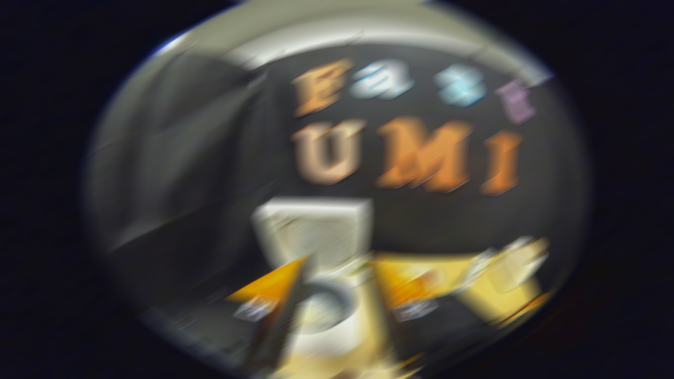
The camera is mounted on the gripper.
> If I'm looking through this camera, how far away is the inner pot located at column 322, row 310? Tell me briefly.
About 0.39 m from the camera.
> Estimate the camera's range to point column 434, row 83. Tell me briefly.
Estimated at 0.54 m.
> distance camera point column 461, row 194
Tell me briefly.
Depth: 0.62 m.
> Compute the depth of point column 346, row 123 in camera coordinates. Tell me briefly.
0.76 m or so.
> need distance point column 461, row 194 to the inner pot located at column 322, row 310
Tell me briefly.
About 0.77 m, straight-line.
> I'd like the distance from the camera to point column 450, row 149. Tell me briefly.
0.60 m.
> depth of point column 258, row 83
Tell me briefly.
It's 0.86 m away.
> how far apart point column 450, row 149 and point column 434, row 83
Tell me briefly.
Just about 0.38 m.
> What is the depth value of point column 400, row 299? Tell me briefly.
Point column 400, row 299 sits about 0.08 m away.
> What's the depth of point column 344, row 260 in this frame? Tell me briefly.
About 0.40 m from the camera.
